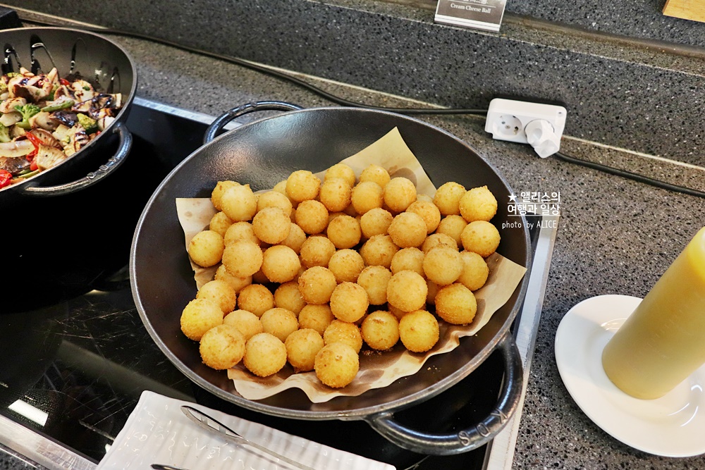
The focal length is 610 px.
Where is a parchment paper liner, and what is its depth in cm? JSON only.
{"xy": [371, 361], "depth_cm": 55.0}
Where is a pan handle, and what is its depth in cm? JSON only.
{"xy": [468, 433], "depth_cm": 45.9}
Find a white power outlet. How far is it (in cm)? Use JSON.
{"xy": [526, 124], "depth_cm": 78.1}
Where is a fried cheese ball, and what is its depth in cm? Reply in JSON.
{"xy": [222, 347], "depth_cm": 51.3}
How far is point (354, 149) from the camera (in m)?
0.704
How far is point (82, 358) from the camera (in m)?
0.597
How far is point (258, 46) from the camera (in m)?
0.913
